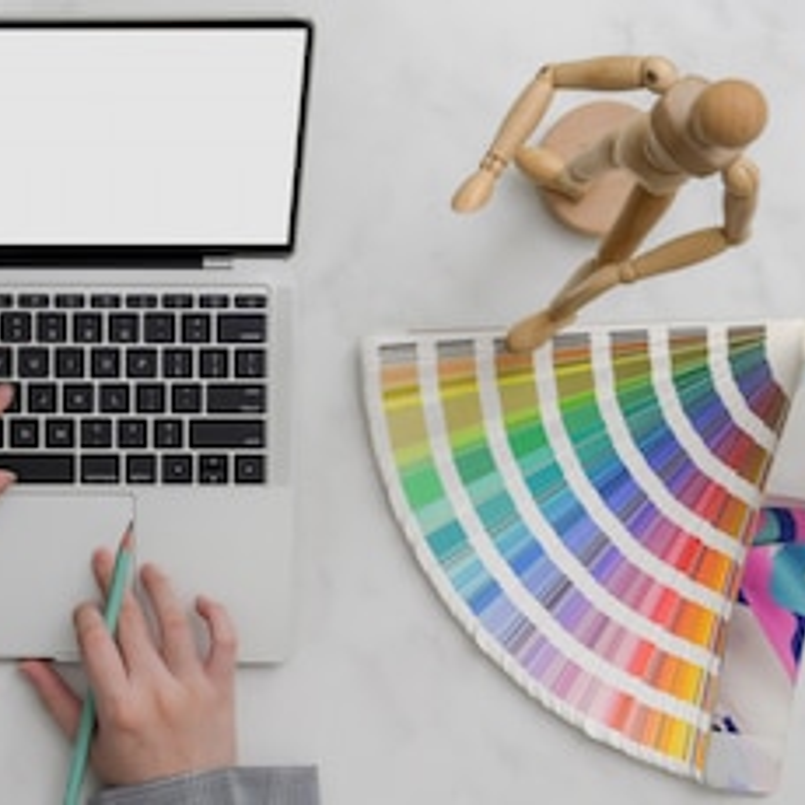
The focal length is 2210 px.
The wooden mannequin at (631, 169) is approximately 103 millimeters in width.
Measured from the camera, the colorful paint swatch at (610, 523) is 1168 millimeters away.
